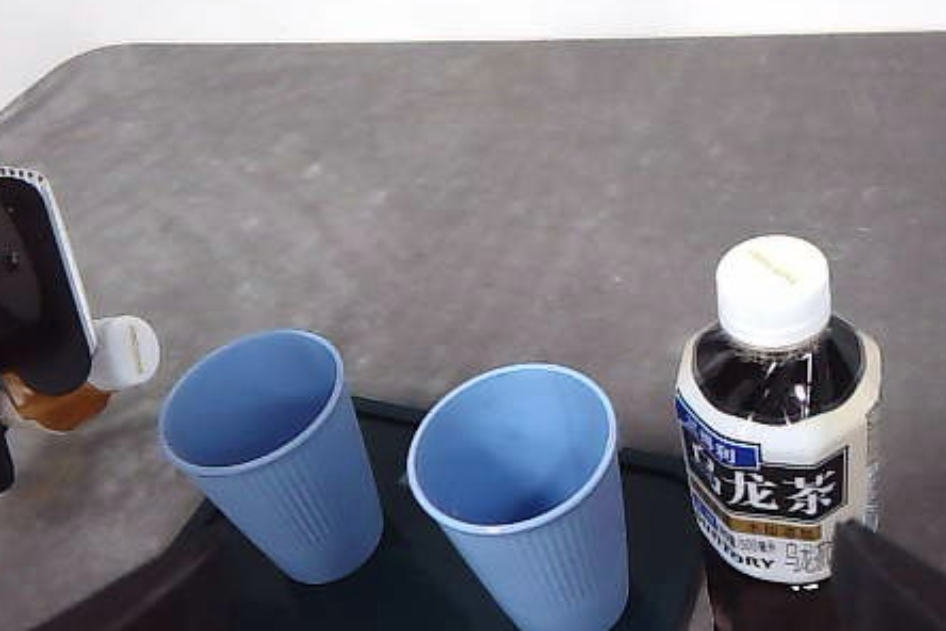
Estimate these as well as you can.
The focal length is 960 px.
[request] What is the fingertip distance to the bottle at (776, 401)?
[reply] 6.3 inches
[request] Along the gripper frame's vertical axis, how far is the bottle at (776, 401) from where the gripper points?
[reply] 1.8 inches down
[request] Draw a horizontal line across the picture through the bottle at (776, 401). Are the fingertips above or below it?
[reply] below
